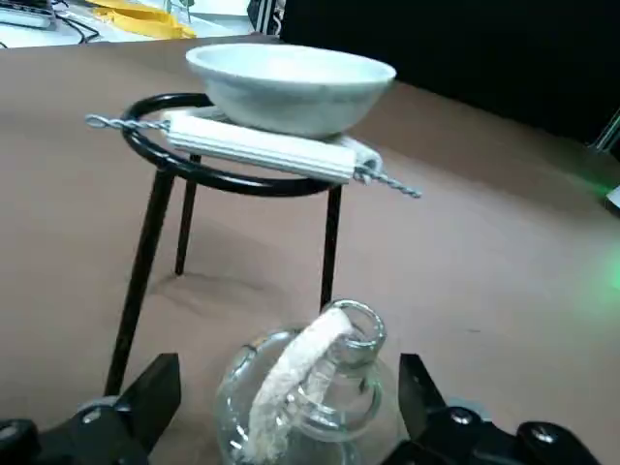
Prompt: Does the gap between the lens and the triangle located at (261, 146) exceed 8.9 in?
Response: no

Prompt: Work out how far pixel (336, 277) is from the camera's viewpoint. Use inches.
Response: 11.3 in from the camera.

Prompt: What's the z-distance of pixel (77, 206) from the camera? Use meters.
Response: Roughly 0.276 m from the viewpoint.

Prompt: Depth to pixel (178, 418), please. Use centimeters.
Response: That's 17.2 cm.

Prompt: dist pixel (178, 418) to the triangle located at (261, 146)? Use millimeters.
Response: Around 135 mm.

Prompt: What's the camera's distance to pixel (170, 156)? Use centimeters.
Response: Its depth is about 10.9 cm.

